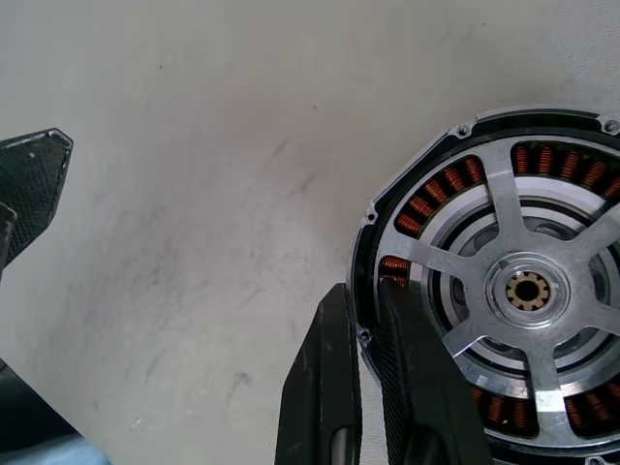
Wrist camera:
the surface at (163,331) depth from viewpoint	17.4 centimetres
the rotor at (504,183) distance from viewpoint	8.8 centimetres
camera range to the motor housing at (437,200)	9.5 centimetres
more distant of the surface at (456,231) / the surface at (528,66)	the surface at (528,66)
